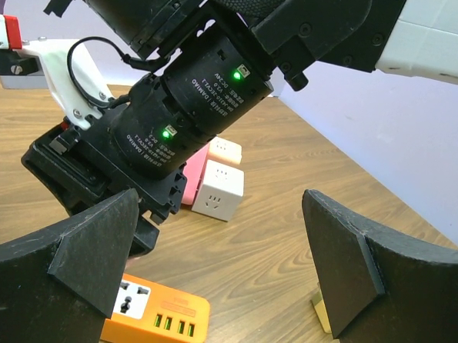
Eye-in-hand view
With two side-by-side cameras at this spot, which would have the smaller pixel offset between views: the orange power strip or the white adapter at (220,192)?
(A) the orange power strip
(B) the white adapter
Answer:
B
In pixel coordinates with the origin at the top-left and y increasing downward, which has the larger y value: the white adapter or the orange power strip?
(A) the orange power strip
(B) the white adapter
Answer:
A
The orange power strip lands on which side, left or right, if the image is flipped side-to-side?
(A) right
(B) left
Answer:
A
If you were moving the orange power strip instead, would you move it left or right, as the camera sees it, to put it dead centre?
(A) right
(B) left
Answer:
A
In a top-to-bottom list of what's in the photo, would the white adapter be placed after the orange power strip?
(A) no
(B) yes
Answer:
A
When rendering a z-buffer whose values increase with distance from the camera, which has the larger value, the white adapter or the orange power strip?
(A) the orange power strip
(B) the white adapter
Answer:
B
